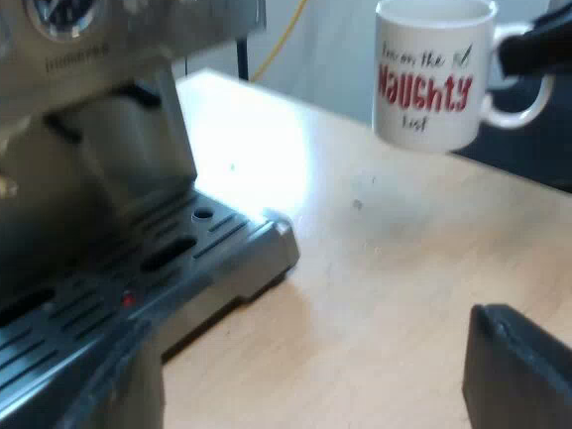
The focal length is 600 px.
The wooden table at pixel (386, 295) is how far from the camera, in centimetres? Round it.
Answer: About 53 cm
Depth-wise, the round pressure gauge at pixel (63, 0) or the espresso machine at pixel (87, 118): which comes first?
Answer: The round pressure gauge
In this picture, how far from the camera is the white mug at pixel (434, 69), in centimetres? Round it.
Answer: About 39 cm
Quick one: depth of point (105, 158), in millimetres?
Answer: About 498 mm
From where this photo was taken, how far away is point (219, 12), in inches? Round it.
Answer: About 16 in
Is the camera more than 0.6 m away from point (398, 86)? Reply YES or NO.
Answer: NO
